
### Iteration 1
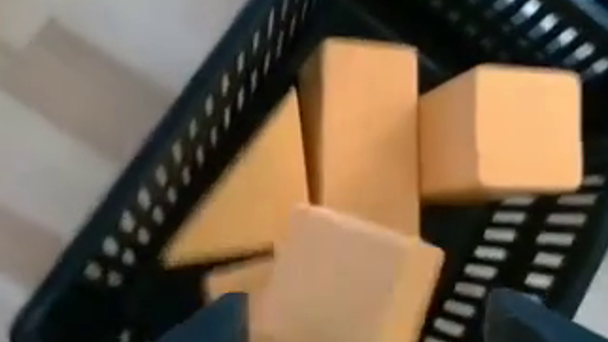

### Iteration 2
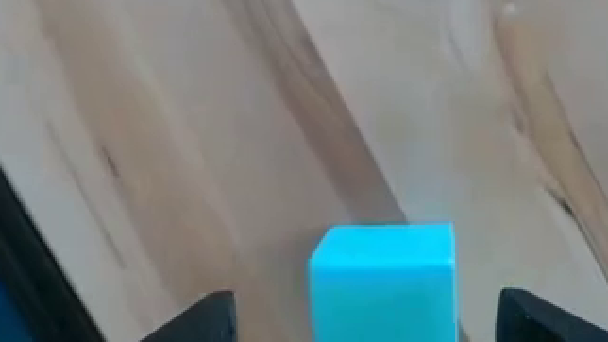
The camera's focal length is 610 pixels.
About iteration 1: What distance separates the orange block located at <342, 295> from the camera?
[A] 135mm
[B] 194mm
A
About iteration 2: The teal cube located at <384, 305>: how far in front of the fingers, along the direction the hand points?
16mm
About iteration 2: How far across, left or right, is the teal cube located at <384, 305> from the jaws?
Right by 4mm
